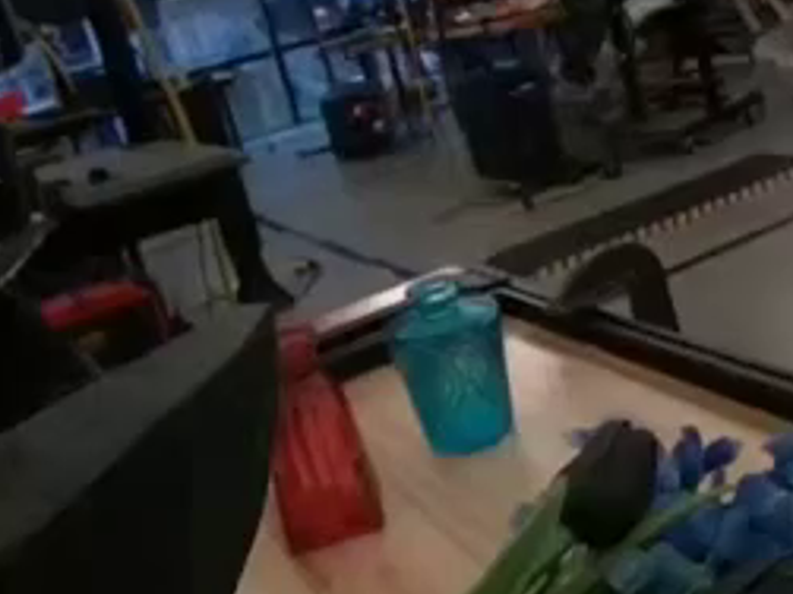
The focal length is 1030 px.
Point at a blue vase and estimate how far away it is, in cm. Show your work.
Position in the image: (450, 327)
Opposite edges: (440, 278), (461, 454)
Span in pixels = √((461 − 440)² + (454 − 278)²) = 177 px
Physical span ≈ 10.2 cm
Depth = focal length × physical span / span in pixels = 1030 × 10.2 / 177 = 59.4 cm
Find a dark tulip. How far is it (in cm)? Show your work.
Position in the image: (611, 472)
Opposite edges: (600, 548), (619, 420)
Span in pixels = √((619 − 600)² + (548 − 420)²) = 129 px
Physical span ≈ 4.6 cm
Depth = focal length × physical span / span in pixels = 1030 × 4.6 / 129 = 36.7 cm
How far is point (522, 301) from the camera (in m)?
0.783
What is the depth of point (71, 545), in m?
0.066
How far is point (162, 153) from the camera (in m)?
1.250
